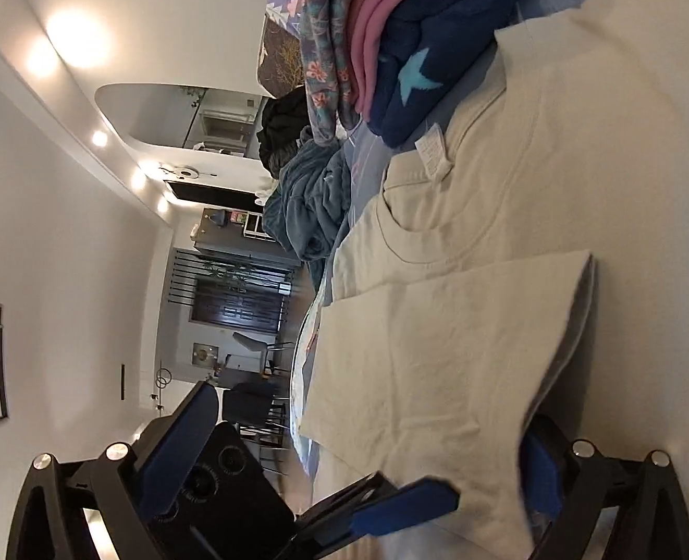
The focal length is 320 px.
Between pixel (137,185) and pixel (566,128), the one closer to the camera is pixel (566,128).
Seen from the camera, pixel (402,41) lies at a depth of 0.193 m.
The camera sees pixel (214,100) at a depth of 3.336 m.
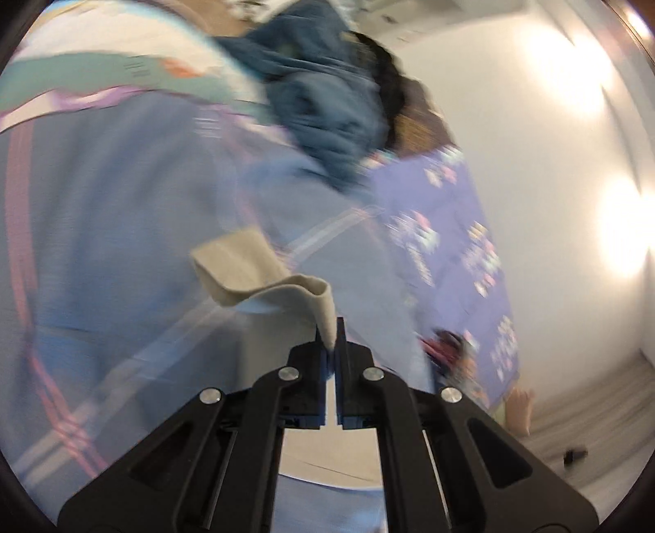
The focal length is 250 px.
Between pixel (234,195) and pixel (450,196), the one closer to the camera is pixel (234,195).
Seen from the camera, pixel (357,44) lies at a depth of 0.702 m.
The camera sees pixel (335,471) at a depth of 0.196 m.
